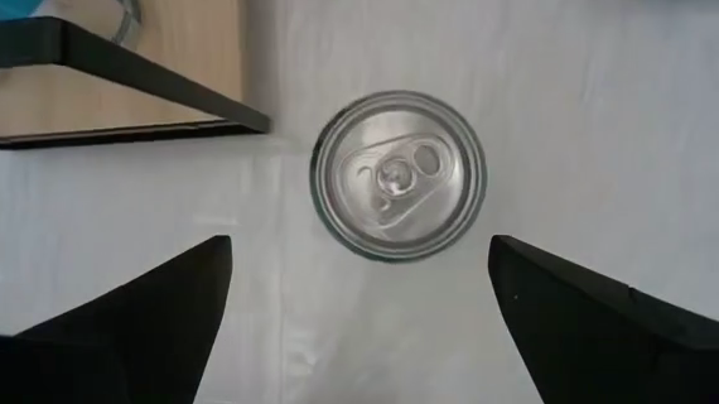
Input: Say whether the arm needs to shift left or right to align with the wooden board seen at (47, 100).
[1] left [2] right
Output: [1]
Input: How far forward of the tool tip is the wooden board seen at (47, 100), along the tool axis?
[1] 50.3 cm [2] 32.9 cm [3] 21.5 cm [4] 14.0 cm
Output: [4]
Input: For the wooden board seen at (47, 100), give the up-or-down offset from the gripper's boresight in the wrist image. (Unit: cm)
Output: Up 1.9 cm.
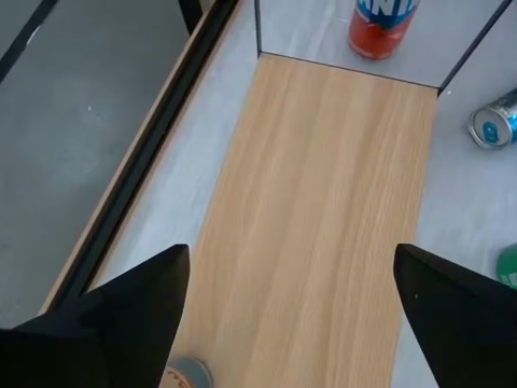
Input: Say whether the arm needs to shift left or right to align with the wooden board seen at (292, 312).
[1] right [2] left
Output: [1]
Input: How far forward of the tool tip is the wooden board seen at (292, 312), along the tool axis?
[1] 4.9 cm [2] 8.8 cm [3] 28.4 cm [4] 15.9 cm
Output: [4]
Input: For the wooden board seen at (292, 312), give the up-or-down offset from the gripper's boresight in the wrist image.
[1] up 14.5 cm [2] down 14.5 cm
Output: [2]
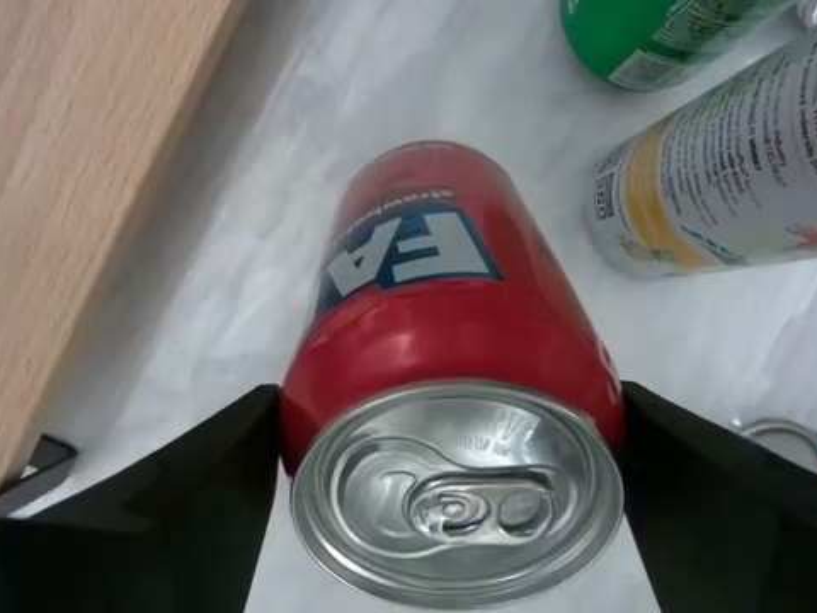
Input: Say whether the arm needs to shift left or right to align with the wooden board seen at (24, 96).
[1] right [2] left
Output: [2]
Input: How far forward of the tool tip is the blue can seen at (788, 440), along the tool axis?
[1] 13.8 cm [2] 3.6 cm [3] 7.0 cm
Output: [3]
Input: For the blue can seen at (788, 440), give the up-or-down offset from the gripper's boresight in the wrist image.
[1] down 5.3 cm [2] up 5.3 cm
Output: [1]
